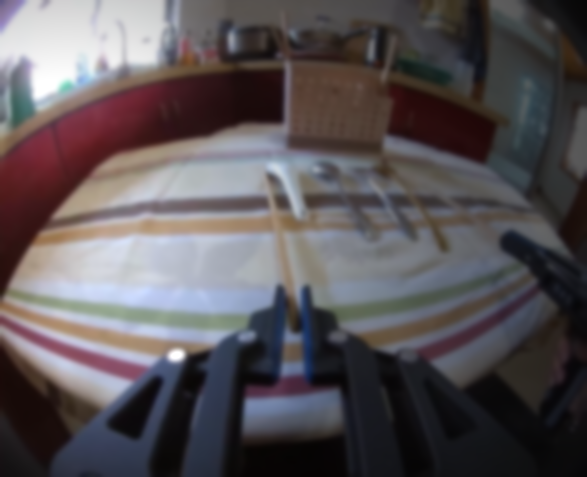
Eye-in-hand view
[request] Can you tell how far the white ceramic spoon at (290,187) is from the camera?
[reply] roughly 9.3 inches
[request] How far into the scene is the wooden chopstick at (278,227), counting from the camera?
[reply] roughly 7.8 inches
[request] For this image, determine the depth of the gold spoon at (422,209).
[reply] roughly 9.4 inches
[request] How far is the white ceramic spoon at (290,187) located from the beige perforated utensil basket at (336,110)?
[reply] roughly 7.3 inches
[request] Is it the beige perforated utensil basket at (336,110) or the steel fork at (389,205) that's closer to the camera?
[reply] the steel fork
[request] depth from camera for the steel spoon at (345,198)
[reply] roughly 9.4 inches
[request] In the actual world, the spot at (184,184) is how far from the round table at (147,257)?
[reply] roughly 4.9 inches
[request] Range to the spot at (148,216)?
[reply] roughly 8.1 inches
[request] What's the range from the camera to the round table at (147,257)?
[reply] roughly 6.5 inches
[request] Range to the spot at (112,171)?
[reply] roughly 11.9 inches
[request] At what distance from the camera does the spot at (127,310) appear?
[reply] roughly 4.9 inches
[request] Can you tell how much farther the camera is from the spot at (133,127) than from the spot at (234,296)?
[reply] roughly 14.1 inches
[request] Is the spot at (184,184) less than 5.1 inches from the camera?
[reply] no
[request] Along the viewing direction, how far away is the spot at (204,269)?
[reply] roughly 6.3 inches
